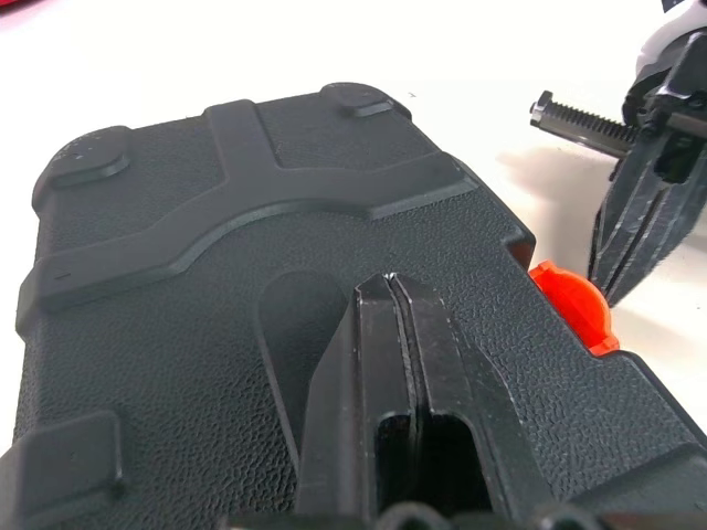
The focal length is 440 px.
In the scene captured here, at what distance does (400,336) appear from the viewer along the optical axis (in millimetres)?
71

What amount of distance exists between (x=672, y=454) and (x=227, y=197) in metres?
0.119

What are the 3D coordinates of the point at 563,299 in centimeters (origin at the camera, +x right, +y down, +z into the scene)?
(5.6, 0.9, 11.4)

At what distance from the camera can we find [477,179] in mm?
133

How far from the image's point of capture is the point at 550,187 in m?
0.219

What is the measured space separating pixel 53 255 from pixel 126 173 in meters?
0.036

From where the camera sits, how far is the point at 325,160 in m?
0.136

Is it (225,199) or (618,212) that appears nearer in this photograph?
(225,199)

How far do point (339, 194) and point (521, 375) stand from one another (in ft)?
0.219

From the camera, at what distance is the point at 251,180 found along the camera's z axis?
128mm

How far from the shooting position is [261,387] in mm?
88

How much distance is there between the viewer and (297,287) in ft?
0.342

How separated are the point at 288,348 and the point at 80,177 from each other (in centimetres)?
9.1

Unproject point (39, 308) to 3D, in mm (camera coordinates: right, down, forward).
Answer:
(-74, 10, 101)

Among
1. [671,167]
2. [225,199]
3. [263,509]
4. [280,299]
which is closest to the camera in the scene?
[263,509]

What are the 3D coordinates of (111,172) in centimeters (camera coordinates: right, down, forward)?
(-7.5, -2.9, 13.4)

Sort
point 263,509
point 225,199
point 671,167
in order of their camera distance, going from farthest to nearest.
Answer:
point 671,167, point 225,199, point 263,509

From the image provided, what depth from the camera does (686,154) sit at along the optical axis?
0.507 ft

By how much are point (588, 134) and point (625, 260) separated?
70 mm

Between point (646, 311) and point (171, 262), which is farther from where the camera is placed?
point (646, 311)

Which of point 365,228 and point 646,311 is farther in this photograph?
point 646,311

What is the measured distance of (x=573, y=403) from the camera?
8.8 cm

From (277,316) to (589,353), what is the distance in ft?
0.230
